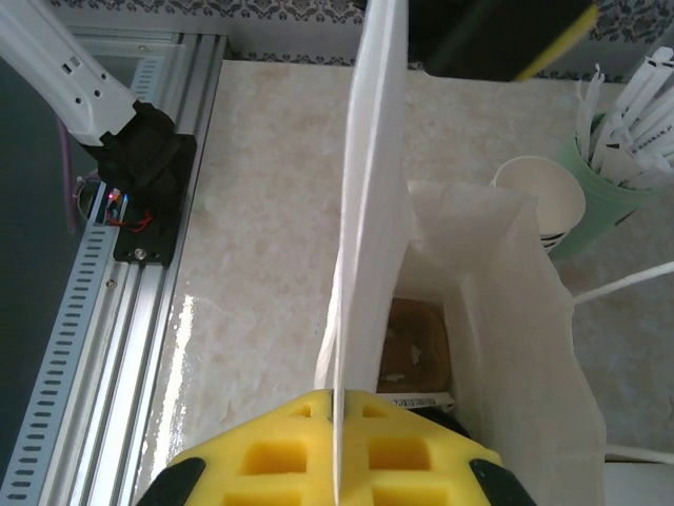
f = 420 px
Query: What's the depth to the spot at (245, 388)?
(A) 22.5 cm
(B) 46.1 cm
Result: B
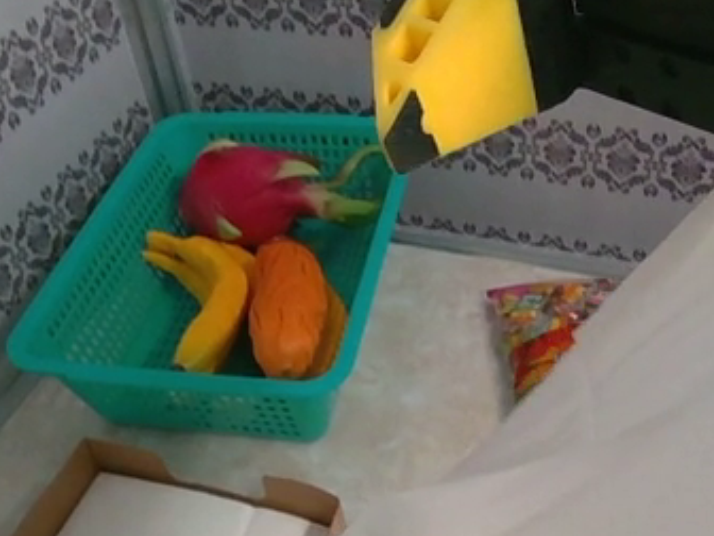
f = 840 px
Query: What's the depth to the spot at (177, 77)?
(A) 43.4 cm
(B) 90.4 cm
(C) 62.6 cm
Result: B
